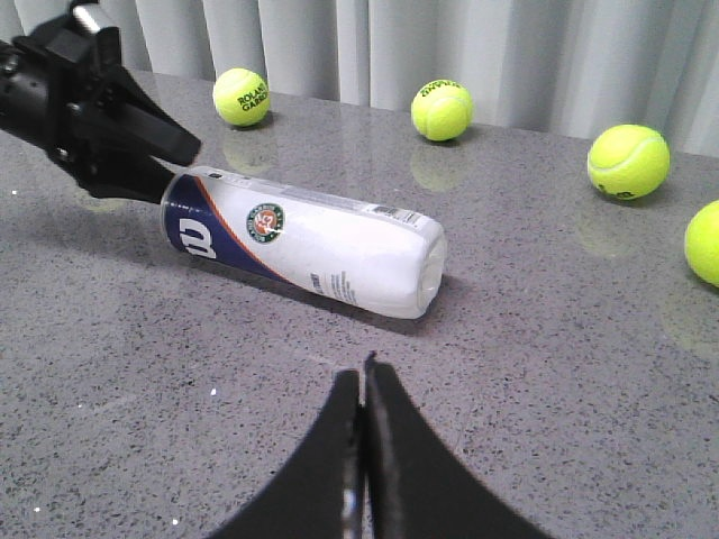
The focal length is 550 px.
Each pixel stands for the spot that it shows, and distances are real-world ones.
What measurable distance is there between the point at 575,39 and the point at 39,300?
0.59 meters

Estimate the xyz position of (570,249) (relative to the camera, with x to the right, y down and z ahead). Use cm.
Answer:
(17.6, -0.6, 45.6)

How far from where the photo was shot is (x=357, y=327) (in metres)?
0.39

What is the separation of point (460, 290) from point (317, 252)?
0.12 m

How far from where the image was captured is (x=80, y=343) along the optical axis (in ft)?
1.25

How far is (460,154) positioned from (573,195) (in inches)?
5.39

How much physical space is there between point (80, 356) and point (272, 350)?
0.13 meters

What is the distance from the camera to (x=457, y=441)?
307 millimetres

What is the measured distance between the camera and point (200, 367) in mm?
359

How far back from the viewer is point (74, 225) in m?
0.51

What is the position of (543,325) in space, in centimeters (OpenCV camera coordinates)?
(12.9, 4.7, 38.2)

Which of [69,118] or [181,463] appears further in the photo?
[69,118]

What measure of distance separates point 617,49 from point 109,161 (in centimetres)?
50.9

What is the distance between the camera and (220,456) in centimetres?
30.5

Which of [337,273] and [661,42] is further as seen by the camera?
[661,42]

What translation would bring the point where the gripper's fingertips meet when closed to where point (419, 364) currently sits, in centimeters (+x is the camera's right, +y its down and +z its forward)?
(3.8, 3.7, 23.8)

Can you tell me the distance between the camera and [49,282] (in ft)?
1.45

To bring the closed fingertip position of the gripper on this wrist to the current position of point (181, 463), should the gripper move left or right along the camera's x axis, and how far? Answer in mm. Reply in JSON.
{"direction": "left", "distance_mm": 98}

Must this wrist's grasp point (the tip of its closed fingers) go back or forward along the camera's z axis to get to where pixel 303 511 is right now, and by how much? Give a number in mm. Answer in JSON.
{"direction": "back", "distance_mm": 50}

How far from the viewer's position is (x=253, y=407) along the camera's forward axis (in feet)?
1.09

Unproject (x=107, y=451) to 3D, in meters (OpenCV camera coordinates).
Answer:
(-0.138, 0.108, 0.310)

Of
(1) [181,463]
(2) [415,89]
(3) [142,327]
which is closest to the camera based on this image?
(1) [181,463]

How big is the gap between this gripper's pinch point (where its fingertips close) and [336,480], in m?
0.04

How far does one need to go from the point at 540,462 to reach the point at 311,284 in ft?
0.57

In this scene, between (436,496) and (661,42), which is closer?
(436,496)

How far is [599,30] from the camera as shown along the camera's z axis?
1.933ft

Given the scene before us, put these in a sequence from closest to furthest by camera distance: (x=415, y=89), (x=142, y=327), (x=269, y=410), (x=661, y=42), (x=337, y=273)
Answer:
(x=269, y=410)
(x=337, y=273)
(x=142, y=327)
(x=661, y=42)
(x=415, y=89)
